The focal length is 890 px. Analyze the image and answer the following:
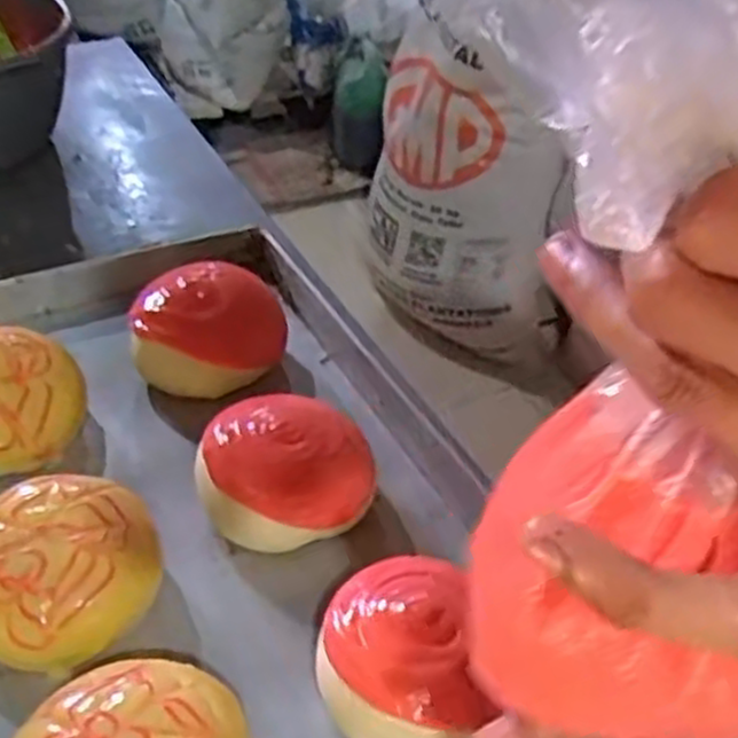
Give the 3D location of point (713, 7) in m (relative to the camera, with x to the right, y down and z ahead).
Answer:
(0.055, -0.058, 0.148)

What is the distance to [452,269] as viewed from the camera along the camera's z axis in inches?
66.90

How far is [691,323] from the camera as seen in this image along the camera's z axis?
6.44 inches

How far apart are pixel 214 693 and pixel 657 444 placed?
0.834 feet

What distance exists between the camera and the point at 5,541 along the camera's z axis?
405mm

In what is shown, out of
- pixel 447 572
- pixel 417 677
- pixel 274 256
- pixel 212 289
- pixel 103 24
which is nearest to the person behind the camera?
pixel 417 677

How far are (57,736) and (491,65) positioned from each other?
1343 millimetres

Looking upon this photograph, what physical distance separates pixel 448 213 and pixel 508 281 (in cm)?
21.9

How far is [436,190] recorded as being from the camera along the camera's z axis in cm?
159.3

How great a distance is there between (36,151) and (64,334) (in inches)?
8.41

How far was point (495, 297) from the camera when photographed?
1.78 m

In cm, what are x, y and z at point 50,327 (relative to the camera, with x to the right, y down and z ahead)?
(-21.5, -2.8, 59.3)

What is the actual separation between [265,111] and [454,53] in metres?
0.85

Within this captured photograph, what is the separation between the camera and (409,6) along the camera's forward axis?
2502 mm

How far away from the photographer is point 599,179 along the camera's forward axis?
150 millimetres

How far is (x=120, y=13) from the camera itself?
2.11 meters

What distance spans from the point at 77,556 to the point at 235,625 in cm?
8.8

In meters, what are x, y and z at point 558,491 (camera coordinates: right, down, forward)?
(0.042, 0.028, 0.200)

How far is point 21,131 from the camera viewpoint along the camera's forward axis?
26.60 inches

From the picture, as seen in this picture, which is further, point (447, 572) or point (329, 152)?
point (329, 152)

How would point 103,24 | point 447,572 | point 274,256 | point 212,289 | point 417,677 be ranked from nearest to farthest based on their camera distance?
point 417,677 → point 447,572 → point 212,289 → point 274,256 → point 103,24

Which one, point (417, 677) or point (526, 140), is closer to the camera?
point (417, 677)
